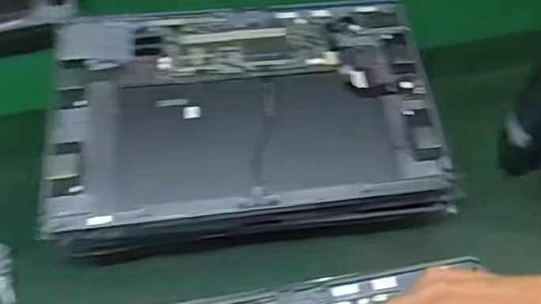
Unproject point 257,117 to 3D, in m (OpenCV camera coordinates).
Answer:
(-0.009, -0.023, 0.398)

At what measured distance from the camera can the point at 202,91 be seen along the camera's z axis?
40.9cm

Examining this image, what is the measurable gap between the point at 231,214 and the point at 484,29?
1.118 ft

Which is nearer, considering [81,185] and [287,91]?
[81,185]

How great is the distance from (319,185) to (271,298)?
2.97 inches

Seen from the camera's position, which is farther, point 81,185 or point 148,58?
point 148,58

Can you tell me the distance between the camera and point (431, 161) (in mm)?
375

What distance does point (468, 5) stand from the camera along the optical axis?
57.2 cm

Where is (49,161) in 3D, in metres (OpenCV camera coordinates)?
(-0.137, 0.006, 0.376)

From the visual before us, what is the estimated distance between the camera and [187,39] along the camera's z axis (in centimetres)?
42.6

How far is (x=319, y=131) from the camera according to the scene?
0.40m

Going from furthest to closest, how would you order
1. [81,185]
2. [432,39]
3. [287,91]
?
[432,39] > [287,91] > [81,185]

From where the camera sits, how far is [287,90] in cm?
41.0

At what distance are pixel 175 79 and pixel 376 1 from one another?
0.17 metres

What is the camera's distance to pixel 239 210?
36.5 centimetres

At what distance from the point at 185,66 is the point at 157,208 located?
0.11m

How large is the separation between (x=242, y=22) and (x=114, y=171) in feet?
0.48

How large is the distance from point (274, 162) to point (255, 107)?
0.04 metres

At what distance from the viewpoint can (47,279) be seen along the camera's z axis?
40.0cm

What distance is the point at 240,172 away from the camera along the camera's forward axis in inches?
14.87

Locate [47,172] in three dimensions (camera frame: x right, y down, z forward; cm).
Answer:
(-13.7, 1.2, 37.2)

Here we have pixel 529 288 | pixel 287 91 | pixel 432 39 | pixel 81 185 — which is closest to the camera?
pixel 529 288
